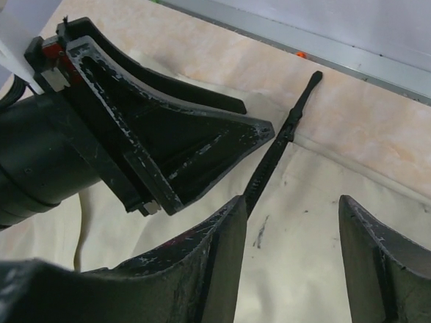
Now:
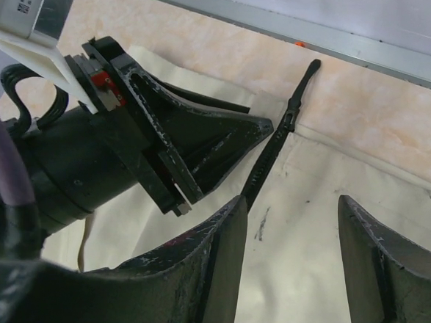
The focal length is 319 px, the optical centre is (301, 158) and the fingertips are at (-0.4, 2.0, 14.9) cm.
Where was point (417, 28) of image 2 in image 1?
[417, 45]
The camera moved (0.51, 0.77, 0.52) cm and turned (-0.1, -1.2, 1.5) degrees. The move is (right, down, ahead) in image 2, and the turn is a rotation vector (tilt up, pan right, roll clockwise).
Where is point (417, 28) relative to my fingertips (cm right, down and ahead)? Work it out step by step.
Match in image 1: (417, 45)
Lens distortion: small, but the parallax is too slight for a reliable depth
Depth: about 23.5 cm
Right of the camera = (x - centre x) * depth / focal length = (417 - 301) * 23.5 / 319 = 8.5 cm
Down from the camera = (y - centre y) * depth / focal length = (28 - 158) * 23.5 / 319 = -9.6 cm
Offset = (right, down, depth) - fingertips = (8.5, -9.6, 23.5) - (-0.4, 2.0, 14.9) = (8.9, -11.6, 8.6) cm
Between the fingers? no
